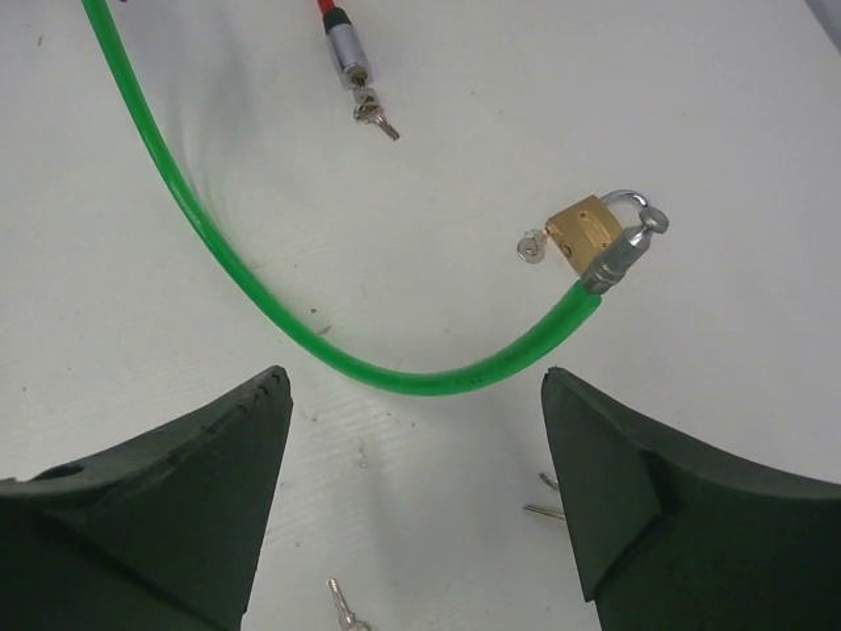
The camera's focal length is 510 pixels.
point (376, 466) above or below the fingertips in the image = below
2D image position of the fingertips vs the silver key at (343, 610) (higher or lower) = higher
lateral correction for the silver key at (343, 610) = 4.4 centimeters left
